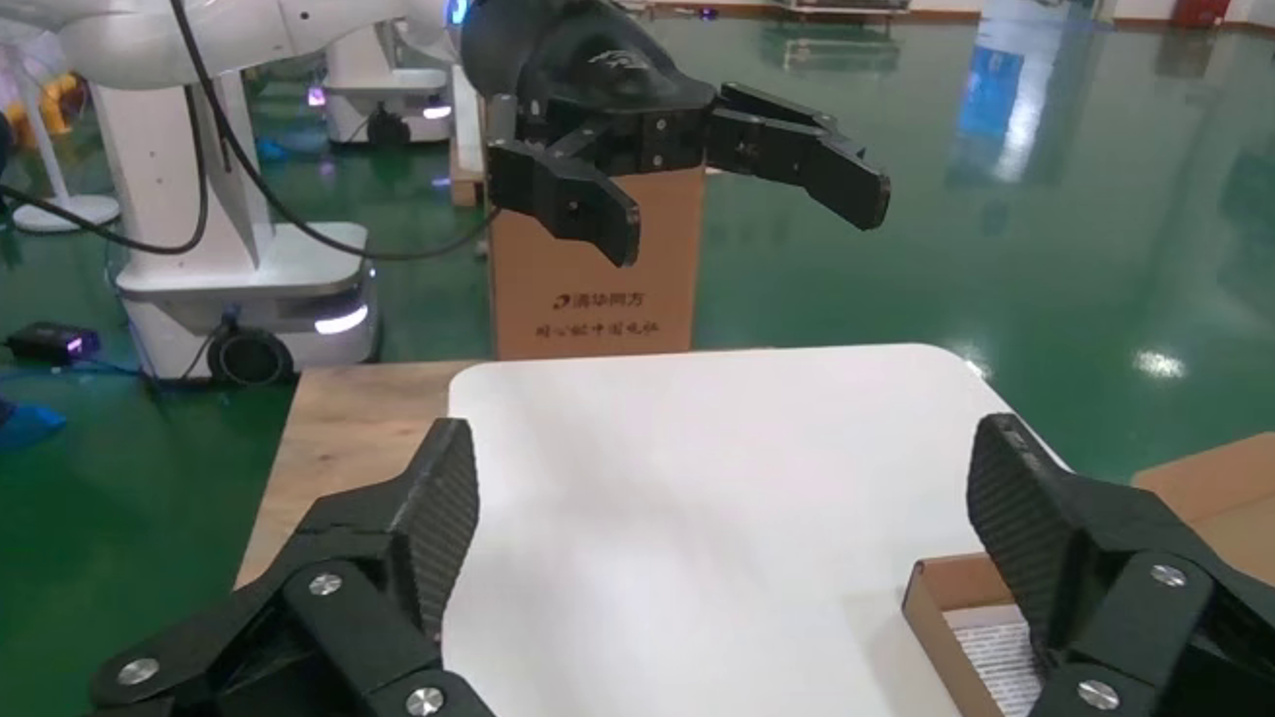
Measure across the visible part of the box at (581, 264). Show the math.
Physical size ≈ 42.8 cm
Edge pixels: (492, 269), (698, 259)
Apparent size = √((698 − 492)² + (269 − 259)²) = 206 px
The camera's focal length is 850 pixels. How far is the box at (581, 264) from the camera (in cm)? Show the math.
Depth = focal length × physical size / apparent size = 850 × 42.8 / 206 = 176.6 cm
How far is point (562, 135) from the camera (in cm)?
36.0
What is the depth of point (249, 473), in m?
2.081
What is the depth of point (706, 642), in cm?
61.5
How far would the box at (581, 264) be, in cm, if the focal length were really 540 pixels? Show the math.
Depth = focal length × physical size / apparent size = 540 × 42.8 / 206 = 112.2 cm
